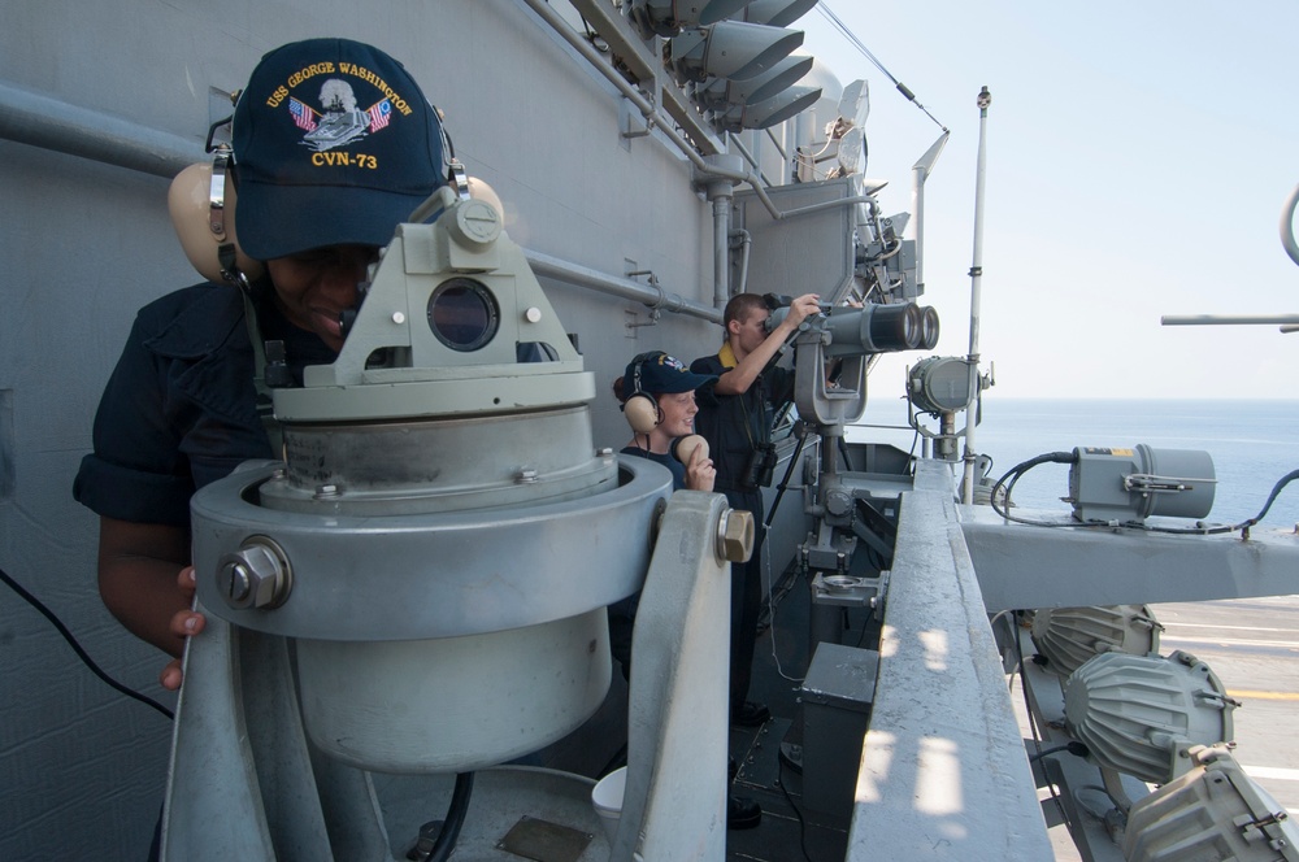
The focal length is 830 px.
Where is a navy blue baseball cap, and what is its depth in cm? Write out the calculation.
Location: (330, 148)
Edge pixels: (250, 255), (398, 62)
Size in the image = sqrt((398 - 250)^2 + (255 - 62)^2) = 243 px
True size: about 23.0 cm
Distance from the camera = focal length * true size / size in the image = 830 * 23.0 / 243 = 78.6 cm
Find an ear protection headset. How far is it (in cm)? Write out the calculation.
Location: (209, 218)
Edge pixels: (208, 133), (224, 281)
Size in the image = sqrt((224 - 208)^2 + (281 - 133)^2) = 149 px
True size: about 15.6 cm
Distance from the camera = focal length * true size / size in the image = 830 * 15.6 / 149 = 86.9 cm
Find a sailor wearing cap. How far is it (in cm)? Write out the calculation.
Location: (291, 294)
Edge pixels: (104, 600), (374, 49)
Size in the image = sqrt((374 - 104)^2 + (600 - 49)^2) = 614 px
True size: about 65.4 cm
Distance from the camera = focal length * true size / size in the image = 830 * 65.4 / 614 = 88.4 cm
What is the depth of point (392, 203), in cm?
80.2
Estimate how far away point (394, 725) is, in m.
0.683
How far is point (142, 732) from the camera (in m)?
1.317
